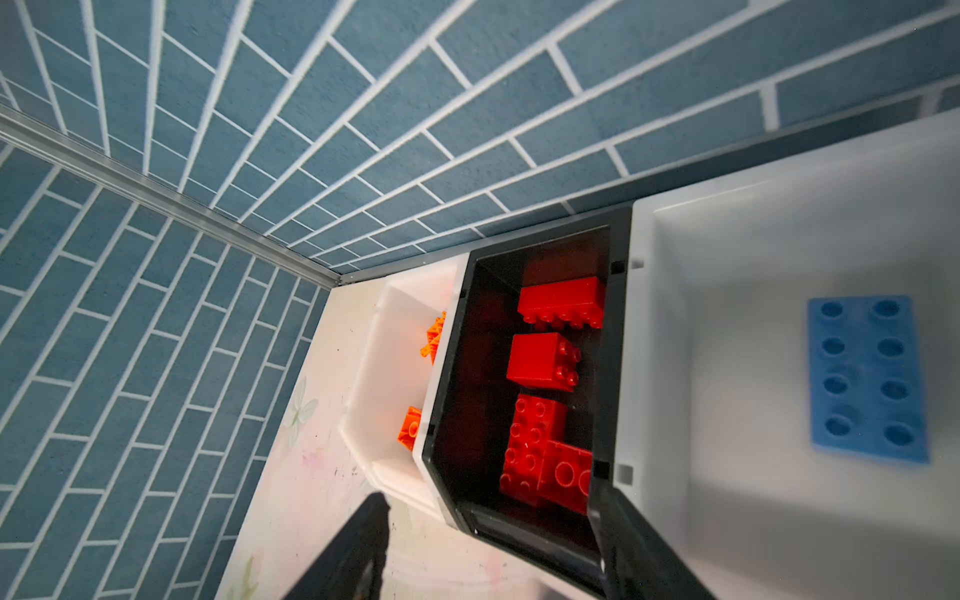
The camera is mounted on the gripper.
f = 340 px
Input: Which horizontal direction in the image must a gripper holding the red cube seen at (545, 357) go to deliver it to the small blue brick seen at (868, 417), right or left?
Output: right
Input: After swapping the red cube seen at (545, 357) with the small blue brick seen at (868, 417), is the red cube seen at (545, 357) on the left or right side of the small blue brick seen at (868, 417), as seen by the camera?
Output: right
